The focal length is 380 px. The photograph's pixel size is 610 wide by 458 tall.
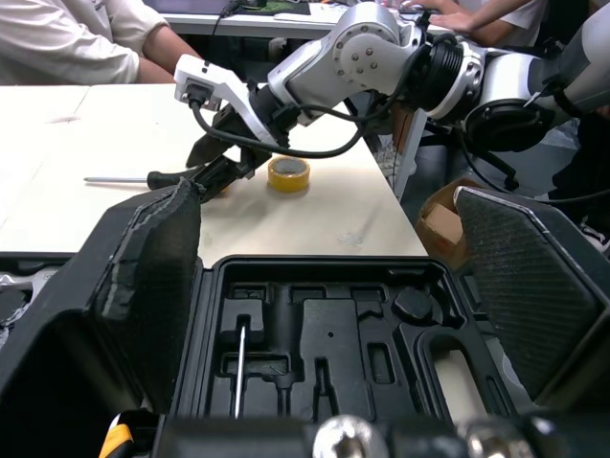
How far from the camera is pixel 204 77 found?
31.4cm

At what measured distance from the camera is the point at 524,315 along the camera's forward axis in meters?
0.072

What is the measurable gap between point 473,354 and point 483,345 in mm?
11

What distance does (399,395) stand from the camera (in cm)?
23.7

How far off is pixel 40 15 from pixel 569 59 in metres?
0.905

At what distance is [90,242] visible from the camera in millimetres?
64

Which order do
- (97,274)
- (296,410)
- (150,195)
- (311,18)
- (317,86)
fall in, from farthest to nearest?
(311,18) > (317,86) > (296,410) > (150,195) > (97,274)

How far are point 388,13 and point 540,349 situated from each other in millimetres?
308

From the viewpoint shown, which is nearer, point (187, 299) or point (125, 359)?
point (125, 359)

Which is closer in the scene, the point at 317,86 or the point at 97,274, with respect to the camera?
the point at 97,274

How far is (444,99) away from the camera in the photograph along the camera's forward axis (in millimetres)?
322

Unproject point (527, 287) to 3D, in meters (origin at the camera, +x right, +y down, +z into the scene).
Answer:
(0.042, 0.011, 0.071)

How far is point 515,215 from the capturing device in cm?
7.5

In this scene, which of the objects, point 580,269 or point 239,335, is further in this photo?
point 239,335

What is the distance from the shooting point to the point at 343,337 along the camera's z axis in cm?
26.7

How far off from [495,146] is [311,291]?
0.676 feet

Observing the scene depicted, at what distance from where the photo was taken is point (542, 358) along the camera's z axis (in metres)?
0.067

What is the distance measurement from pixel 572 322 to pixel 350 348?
212 millimetres

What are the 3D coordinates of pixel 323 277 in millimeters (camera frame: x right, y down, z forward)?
(15, 40, 312)

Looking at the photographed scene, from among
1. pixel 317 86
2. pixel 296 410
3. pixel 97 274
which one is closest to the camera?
pixel 97 274

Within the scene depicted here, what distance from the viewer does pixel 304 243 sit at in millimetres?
372

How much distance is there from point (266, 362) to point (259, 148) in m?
0.183

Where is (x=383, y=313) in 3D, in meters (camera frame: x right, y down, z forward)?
(0.060, 0.065, 0.289)
